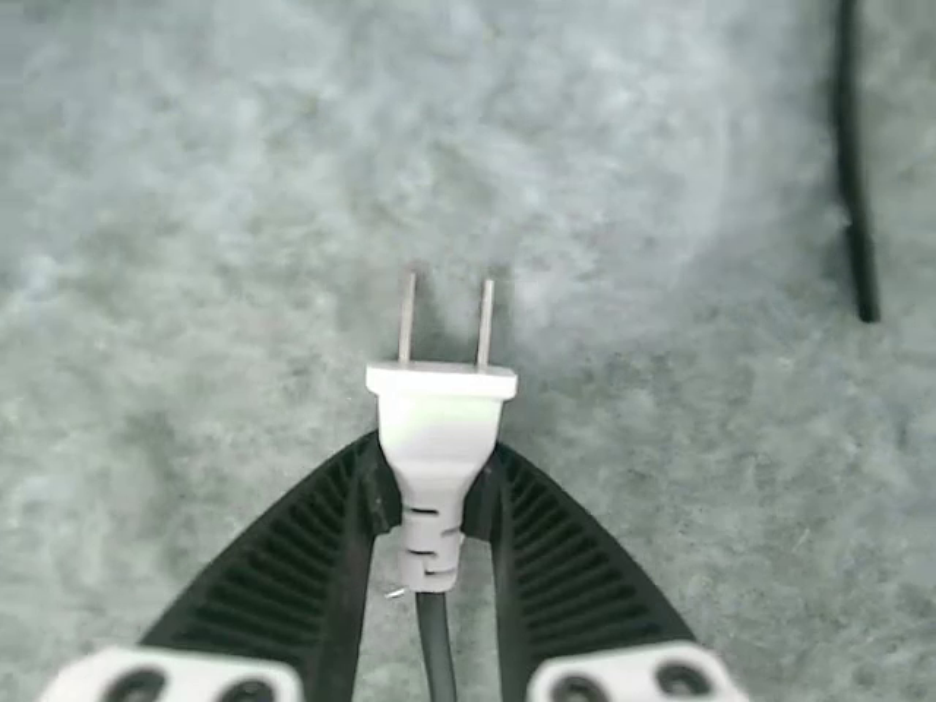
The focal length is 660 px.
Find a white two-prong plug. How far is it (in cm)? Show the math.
Position in the image: (439, 410)
Opposite edges: (378, 412), (493, 449)
Apparent size = sqrt((493 - 378)^2 + (449 - 412)^2) = 121 px
Actual size: about 2.0 cm
Distance from the camera = focal length * actual size / apparent size = 660 * 2.0 / 121 = 10.9 cm
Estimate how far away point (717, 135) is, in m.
0.106
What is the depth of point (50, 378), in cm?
11.1
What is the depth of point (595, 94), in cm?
10.3
